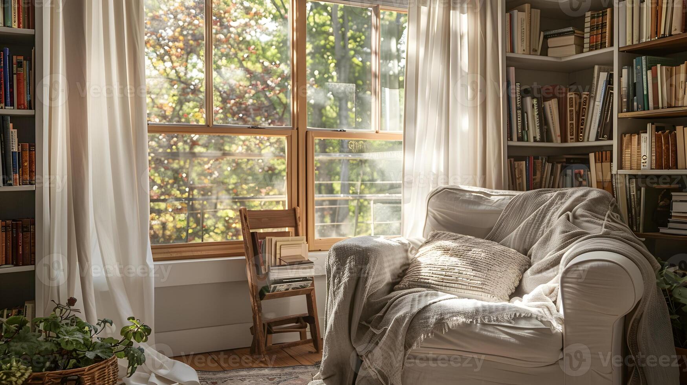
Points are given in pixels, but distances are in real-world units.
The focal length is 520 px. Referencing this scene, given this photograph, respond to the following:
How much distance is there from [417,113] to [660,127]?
1.27 metres

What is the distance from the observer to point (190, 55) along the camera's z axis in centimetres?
294

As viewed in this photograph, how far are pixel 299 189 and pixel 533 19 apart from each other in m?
1.79

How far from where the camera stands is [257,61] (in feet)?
10.1

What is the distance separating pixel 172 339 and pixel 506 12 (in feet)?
9.03

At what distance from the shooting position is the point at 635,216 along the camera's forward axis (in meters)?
2.71

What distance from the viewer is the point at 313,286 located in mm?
2930

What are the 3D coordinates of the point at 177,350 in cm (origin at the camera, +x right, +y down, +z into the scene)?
(-90, 86, 284)

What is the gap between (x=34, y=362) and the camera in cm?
193

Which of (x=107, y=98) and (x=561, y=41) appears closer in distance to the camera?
(x=107, y=98)

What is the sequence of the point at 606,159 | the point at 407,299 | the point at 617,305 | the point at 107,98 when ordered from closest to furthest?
the point at 617,305 < the point at 407,299 < the point at 107,98 < the point at 606,159

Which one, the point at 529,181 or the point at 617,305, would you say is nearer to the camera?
the point at 617,305

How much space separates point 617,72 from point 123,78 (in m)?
2.55

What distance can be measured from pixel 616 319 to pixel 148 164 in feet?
7.36

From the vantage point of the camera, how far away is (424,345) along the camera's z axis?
188 cm

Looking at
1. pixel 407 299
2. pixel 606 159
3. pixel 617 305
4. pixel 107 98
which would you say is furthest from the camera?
pixel 606 159

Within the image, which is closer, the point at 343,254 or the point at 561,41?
the point at 343,254

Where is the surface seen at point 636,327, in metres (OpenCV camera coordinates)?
(0.98, 0.45, 1.76)

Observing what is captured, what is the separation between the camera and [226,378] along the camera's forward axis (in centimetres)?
252

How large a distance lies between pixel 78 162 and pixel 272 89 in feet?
3.85

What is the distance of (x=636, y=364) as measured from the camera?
177 centimetres

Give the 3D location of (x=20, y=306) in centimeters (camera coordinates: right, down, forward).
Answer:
(-147, 52, 239)

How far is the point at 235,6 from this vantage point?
119 inches
